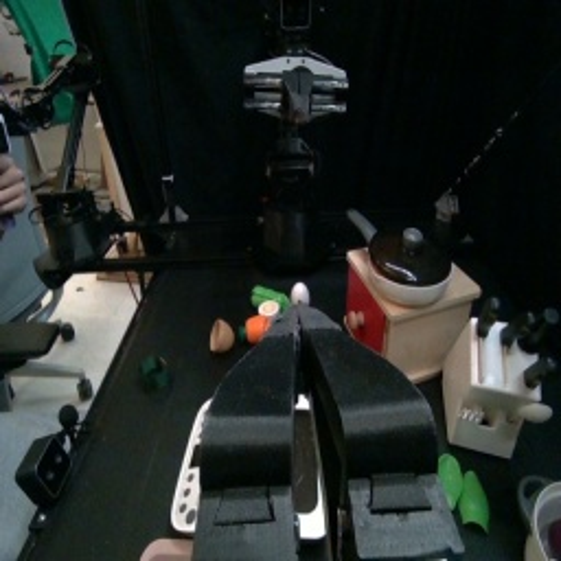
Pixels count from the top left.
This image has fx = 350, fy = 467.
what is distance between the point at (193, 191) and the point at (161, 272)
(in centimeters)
Approx. 22.6 centimeters
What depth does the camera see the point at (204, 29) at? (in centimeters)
Approx. 79.9 centimeters
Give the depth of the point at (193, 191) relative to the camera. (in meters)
Approx. 0.950 meters
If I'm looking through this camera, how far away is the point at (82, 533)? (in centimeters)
Approx. 38.5 centimeters
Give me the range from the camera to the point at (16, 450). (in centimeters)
Approx. 133.5 centimeters
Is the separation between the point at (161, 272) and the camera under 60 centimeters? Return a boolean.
False
